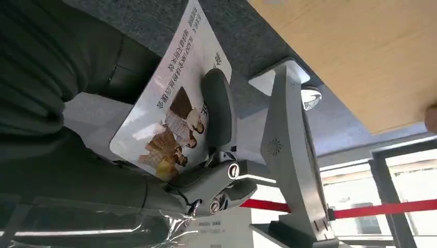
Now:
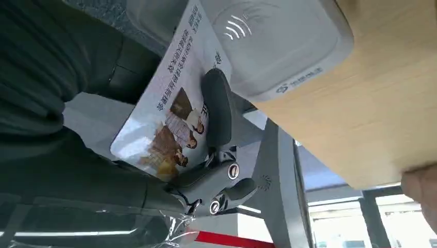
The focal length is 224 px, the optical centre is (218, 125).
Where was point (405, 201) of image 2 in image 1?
[415, 160]
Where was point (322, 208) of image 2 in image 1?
[332, 173]
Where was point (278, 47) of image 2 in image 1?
out of view
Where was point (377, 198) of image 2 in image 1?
[387, 159]
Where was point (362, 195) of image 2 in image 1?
[371, 157]
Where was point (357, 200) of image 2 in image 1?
[367, 162]
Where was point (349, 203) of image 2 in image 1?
[358, 166]
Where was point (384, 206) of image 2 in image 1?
[394, 167]
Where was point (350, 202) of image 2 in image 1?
[360, 165]
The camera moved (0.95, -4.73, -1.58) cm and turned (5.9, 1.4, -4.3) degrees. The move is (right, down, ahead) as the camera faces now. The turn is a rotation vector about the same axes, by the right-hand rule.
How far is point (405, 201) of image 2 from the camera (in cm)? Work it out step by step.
Same point in image 1: (415, 160)
Lens distortion: small
With the camera's turn undone = (415, 160) rotated by (-5.9, -1.4, 4.3) degrees = (406, 198)
Parallax in y = 198 − 201 = -3 px, too small to triangulate
Depth by eye ≈ 273.5 cm
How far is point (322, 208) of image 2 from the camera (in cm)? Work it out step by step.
Same point in image 1: (332, 173)
Lens distortion: small
With the camera's turn undone = (332, 173) rotated by (-5.9, -1.4, 4.3) degrees = (324, 205)
Parallax in y = 205 − 208 = -3 px, too small to triangulate
Depth by eye ≈ 314.4 cm
